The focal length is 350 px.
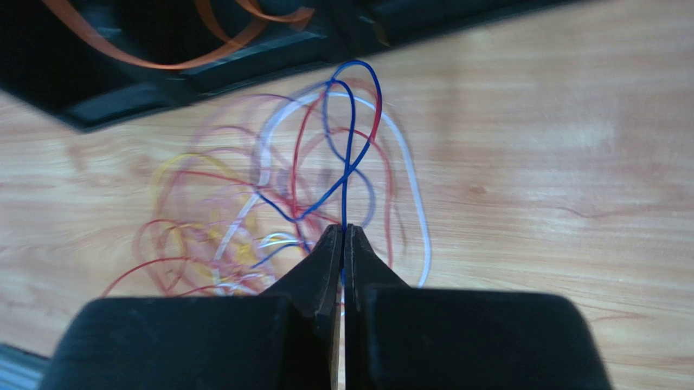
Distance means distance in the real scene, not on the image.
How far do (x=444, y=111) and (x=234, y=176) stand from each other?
6.58 inches

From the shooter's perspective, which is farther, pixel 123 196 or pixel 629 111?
pixel 123 196

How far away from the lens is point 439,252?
0.773 ft

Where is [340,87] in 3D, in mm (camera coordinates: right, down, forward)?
(-1, -69, 228)

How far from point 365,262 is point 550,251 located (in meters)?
0.164

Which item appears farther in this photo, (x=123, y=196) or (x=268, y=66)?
(x=123, y=196)

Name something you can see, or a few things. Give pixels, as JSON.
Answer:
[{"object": "blue cable", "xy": [344, 195]}]

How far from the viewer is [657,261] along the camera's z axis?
0.630 ft

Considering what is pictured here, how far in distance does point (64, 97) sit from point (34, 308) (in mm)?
344

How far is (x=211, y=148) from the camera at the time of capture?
0.279 meters

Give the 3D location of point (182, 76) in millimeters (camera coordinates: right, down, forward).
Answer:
(-102, -75, 223)

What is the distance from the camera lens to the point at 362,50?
0.207 metres

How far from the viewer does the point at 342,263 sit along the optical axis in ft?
0.332

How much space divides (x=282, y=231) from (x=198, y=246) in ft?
0.305

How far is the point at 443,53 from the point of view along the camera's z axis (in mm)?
201

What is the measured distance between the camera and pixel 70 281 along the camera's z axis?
16.14 inches

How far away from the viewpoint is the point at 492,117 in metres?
0.201

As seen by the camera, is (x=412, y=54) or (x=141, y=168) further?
(x=141, y=168)
